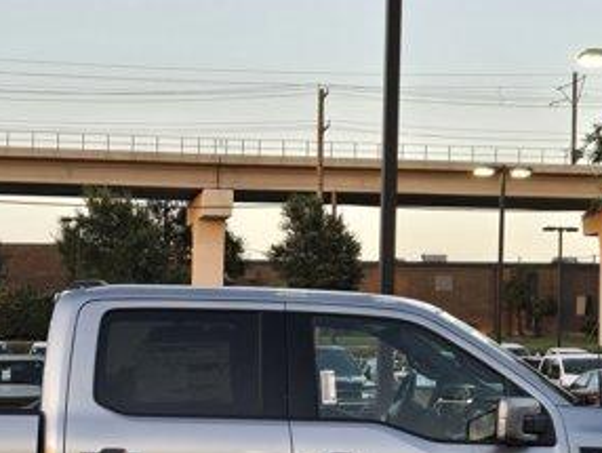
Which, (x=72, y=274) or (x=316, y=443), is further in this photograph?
(x=72, y=274)

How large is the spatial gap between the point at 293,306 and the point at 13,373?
15.0 meters

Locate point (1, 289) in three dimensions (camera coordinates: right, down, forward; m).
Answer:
(-16.01, 3.36, 78.69)

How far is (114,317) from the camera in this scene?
685cm

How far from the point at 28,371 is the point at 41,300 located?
5718 cm

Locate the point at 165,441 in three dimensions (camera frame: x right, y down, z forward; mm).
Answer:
(-605, 958, 6589)

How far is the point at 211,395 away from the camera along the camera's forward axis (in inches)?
268

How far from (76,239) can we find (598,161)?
41.0 meters

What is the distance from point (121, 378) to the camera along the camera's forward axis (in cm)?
676

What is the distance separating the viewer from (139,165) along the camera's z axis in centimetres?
6799

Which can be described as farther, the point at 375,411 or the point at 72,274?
the point at 72,274

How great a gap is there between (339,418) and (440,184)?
213 feet

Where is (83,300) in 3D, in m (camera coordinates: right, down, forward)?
(-1.02, 0.34, 6.90)

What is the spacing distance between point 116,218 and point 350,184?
1494 cm

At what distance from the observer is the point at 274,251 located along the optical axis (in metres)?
52.9

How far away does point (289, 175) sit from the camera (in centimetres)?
6943

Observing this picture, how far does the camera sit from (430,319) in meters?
7.04

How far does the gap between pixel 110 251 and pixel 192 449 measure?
173 ft

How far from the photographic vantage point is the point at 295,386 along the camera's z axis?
22.4 feet

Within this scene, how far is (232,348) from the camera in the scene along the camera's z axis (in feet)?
22.6
